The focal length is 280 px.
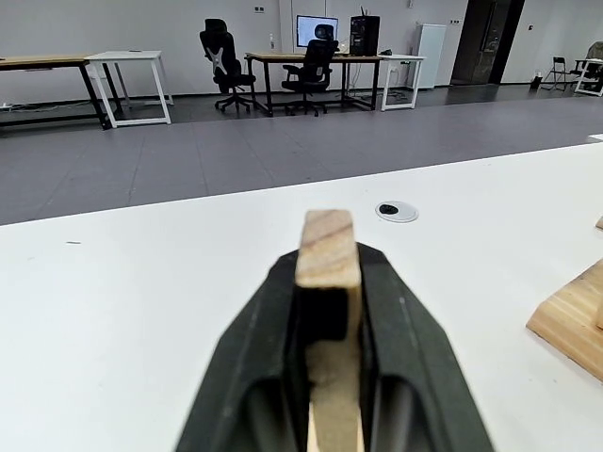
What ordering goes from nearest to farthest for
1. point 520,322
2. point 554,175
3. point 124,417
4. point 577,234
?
1. point 124,417
2. point 520,322
3. point 577,234
4. point 554,175

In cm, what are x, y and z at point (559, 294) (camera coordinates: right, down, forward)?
(20.8, 4.6, 24.4)

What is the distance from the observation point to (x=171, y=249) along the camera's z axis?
1.101ft

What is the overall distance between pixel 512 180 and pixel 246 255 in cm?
48.0

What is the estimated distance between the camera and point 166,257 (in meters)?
0.322

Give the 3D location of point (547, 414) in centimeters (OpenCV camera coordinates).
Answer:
(15.5, 11.7, 18.9)

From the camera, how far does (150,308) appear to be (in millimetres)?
262

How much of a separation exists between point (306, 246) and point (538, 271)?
34.6 cm

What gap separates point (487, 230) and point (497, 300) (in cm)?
13.9

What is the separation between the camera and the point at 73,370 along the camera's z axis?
0.212 meters

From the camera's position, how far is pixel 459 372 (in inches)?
2.10

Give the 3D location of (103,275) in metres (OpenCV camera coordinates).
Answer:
(-0.223, 0.036, 0.297)

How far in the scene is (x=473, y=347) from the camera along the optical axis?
233 millimetres

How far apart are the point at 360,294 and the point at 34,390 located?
26.6cm

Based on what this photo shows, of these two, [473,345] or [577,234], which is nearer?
[473,345]

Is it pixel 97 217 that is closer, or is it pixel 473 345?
pixel 473 345

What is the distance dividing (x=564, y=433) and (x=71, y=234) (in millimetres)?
512

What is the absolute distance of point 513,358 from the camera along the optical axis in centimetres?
22.6

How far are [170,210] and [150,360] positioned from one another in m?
0.243

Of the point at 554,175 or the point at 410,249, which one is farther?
the point at 554,175

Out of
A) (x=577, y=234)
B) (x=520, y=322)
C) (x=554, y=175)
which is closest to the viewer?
(x=520, y=322)

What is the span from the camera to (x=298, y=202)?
0.434 metres

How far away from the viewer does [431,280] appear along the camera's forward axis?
11.83 inches
